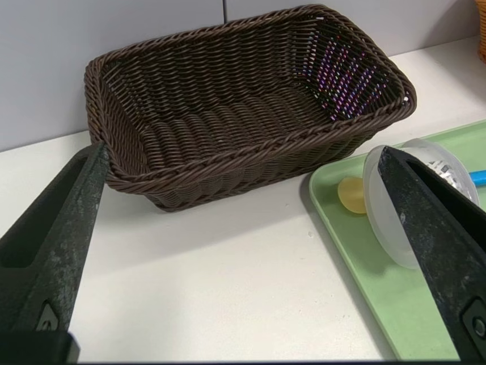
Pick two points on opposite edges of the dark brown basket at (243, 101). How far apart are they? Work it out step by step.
Actual span ~ 19.0 cm
Edge pixels: (228, 23), (271, 182)
Span in pixels = sqrt((271 - 228)**2 + (182 - 23)**2) = 165 px
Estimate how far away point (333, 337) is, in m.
0.299
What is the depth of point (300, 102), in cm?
46.9
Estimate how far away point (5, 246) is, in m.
0.077
